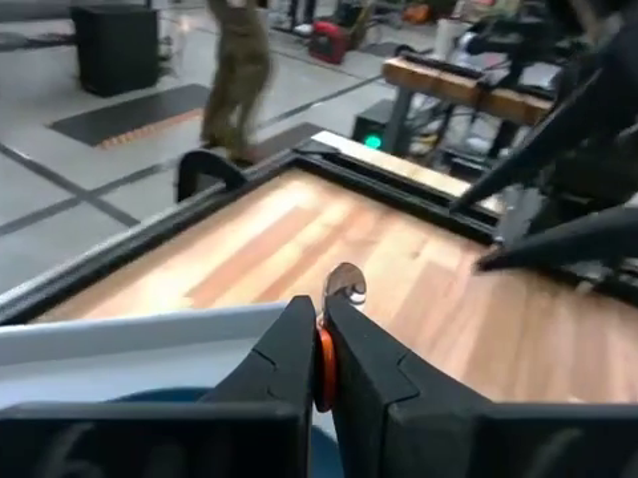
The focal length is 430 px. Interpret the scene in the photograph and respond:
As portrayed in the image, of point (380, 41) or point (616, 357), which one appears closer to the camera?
point (616, 357)

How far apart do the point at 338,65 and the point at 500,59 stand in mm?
3567

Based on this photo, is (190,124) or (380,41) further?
(380,41)

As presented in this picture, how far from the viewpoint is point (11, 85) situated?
111.20 inches

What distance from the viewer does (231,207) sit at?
0.545 m

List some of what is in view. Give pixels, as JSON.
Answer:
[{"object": "spoon", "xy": [344, 282]}]

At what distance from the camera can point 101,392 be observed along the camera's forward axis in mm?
302

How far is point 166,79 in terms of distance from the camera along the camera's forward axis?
355.5 cm

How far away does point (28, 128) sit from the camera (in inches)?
94.03

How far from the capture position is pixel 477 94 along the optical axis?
1.469 m

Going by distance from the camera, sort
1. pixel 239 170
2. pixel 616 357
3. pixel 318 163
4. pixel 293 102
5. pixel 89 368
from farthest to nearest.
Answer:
pixel 293 102 > pixel 318 163 > pixel 239 170 > pixel 616 357 > pixel 89 368

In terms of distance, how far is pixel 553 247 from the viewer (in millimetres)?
179

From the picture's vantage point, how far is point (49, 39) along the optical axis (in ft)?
9.715

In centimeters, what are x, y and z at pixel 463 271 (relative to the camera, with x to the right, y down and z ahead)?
(17.1, 3.9, 53.2)

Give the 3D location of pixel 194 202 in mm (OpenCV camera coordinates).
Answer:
(-149, -44, 504)

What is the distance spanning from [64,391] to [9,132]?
2.674 meters

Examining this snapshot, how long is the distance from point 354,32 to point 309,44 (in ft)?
1.768

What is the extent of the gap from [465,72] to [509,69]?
0.452ft
